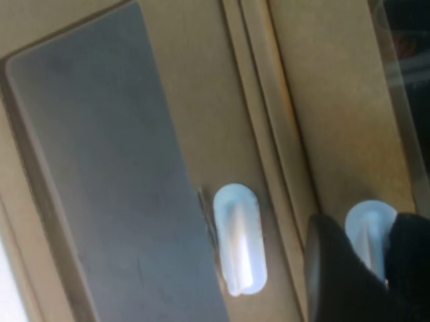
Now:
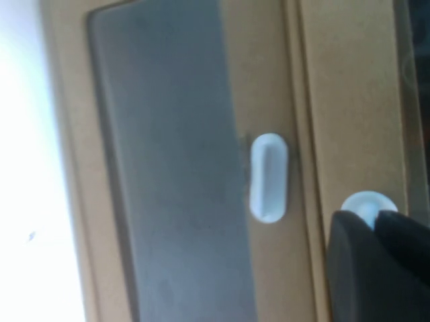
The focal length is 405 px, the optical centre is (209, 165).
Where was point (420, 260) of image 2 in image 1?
on the gripper
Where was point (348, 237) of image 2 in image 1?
on the gripper
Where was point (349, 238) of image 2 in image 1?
on the gripper
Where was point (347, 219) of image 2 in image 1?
on the gripper
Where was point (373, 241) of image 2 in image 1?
on the gripper
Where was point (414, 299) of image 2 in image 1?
on the gripper
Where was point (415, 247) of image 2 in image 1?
on the gripper
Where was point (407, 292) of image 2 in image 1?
on the gripper
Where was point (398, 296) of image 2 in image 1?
on the gripper
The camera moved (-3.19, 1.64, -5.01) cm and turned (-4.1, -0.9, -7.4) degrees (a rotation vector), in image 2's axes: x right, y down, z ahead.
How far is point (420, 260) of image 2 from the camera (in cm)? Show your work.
In image 1: it moves with the camera, so can't triangulate
Depth by eye ≈ 8.5 cm
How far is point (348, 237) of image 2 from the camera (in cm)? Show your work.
In image 1: it moves with the camera, so can't triangulate
Depth by eye ≈ 9.6 cm
